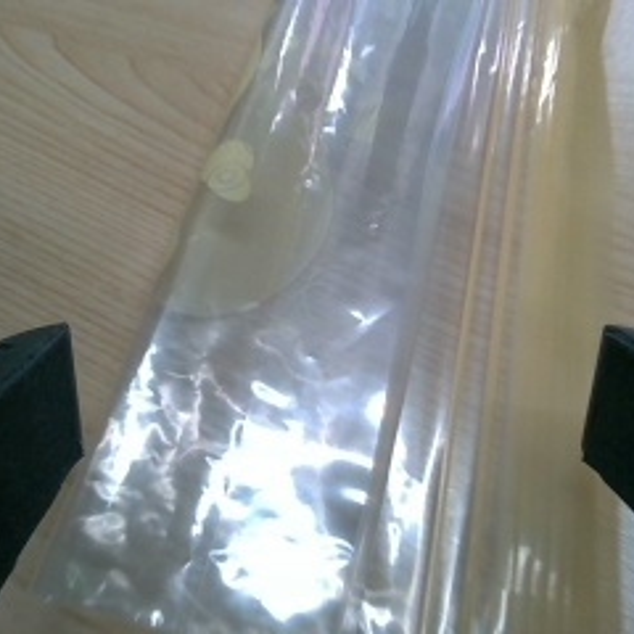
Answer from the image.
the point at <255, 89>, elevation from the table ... 0 mm
